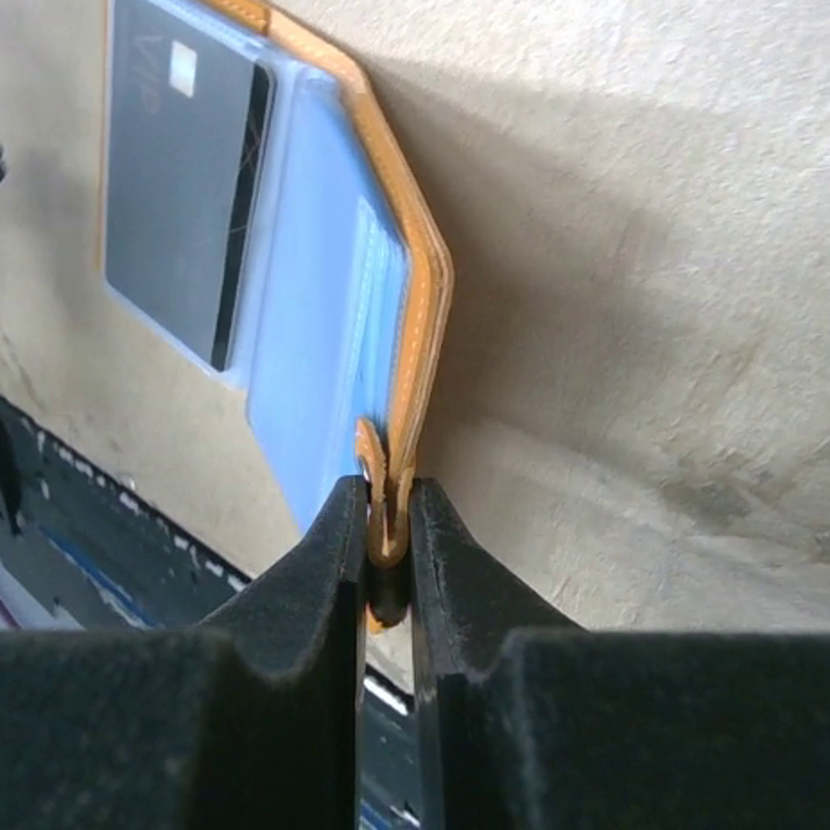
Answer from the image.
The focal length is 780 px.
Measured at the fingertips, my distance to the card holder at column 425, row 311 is 3.7 centimeters.
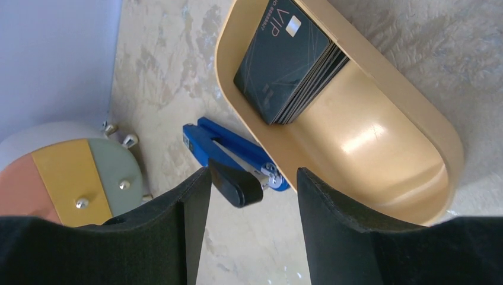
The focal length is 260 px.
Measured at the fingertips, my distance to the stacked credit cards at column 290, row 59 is 8.4 centimeters.
